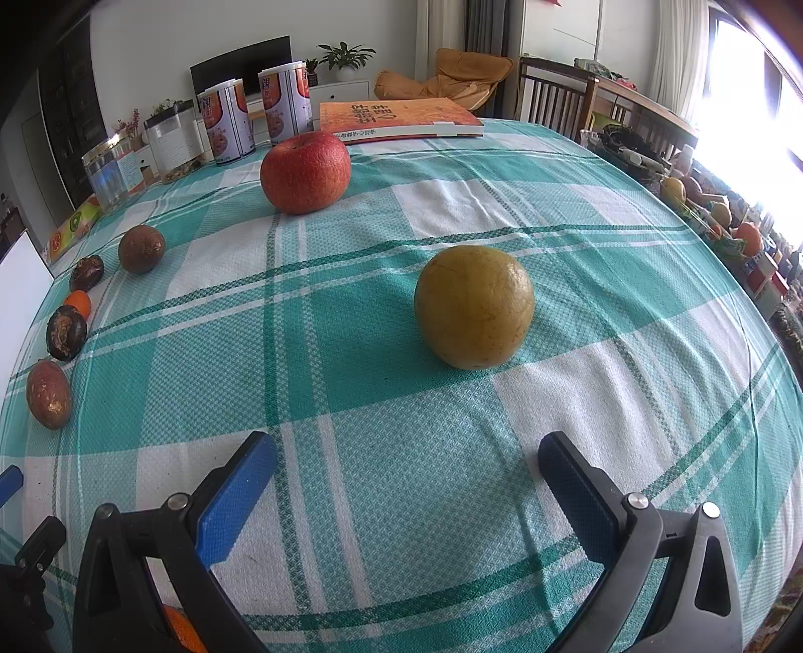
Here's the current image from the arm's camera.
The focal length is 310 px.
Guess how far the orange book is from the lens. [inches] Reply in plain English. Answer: The camera is 12 in from the orange book.
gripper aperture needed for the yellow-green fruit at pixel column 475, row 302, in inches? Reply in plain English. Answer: 2 in, roughly.
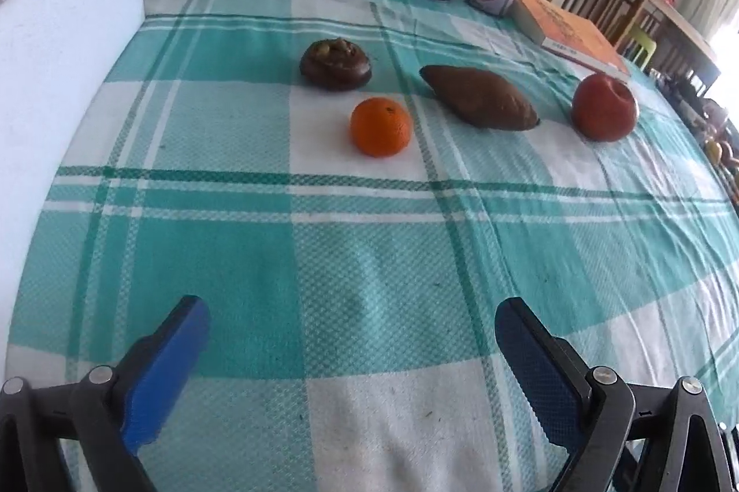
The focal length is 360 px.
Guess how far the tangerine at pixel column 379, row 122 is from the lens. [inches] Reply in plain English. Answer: The camera is 7 in from the tangerine at pixel column 379, row 122.
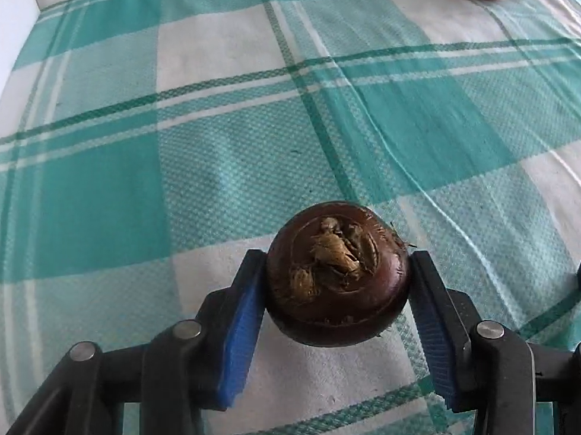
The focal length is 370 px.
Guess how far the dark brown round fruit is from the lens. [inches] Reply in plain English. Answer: The camera is 4 in from the dark brown round fruit.
